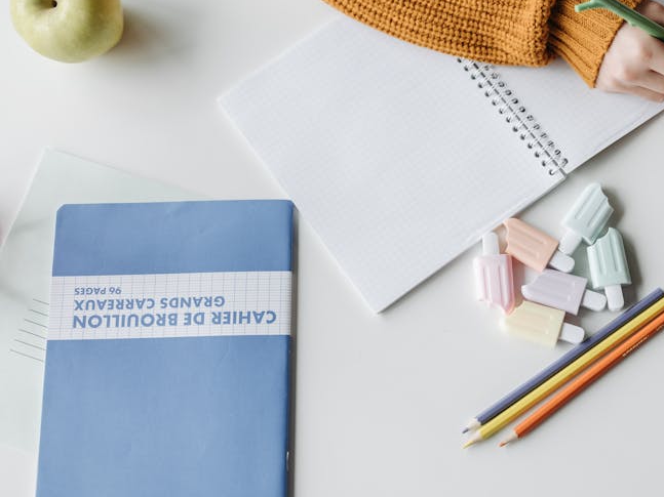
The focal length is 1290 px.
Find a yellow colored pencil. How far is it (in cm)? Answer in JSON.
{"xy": [567, 372], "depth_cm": 89.4}
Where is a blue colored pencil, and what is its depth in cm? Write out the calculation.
Location: (562, 361)
Endpoints: (462, 430), (661, 291)
Apparent size = sqrt((661 - 462)**2 + (430 - 291)**2) = 243 px
Real size ~ 16.9 cm
Depth = focal length * real size / apparent size = 1290 * 16.9 / 243 = 89.7 cm
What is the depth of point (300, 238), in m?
0.929
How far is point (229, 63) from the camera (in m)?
0.961
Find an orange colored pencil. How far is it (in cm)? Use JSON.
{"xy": [595, 372], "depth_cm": 89.2}
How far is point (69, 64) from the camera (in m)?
0.966
